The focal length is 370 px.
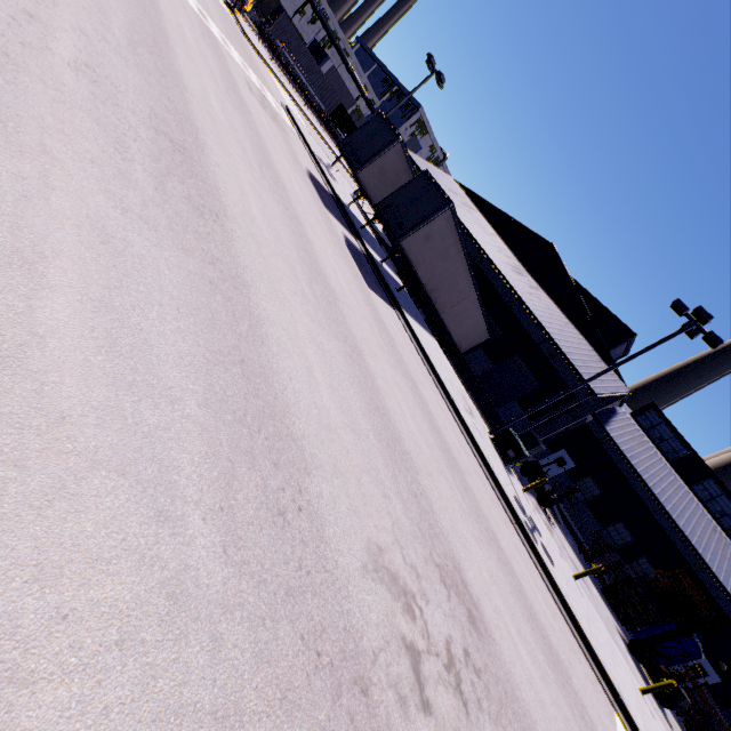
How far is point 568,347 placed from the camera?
70.7ft

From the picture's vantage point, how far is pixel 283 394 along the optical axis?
503 cm

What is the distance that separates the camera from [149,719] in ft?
6.64

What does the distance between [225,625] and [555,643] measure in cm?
989

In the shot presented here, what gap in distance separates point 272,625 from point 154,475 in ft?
5.03

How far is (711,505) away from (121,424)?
3790 centimetres

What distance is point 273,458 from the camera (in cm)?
411

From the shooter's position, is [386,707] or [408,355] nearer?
[386,707]

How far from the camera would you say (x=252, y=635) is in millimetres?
2779

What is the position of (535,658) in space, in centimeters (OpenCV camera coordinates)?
(340, 588, 733)

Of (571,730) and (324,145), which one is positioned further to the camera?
(324,145)

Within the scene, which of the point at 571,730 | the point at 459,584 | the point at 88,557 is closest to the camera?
the point at 88,557

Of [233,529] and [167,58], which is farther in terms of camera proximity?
[167,58]

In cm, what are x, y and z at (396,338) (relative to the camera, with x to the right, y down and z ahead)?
(118, -101, 1370)

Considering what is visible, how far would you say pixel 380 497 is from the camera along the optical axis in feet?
18.7

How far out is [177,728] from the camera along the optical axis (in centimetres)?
211

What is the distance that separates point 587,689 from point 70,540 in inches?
483

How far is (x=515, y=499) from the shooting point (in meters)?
14.1

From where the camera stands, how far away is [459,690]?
4.60 metres

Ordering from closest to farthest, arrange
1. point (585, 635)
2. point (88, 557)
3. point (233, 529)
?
point (88, 557) → point (233, 529) → point (585, 635)

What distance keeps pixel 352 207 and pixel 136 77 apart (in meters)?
18.6

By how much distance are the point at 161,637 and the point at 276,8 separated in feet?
203

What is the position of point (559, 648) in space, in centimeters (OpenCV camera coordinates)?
(479, 699, 904)
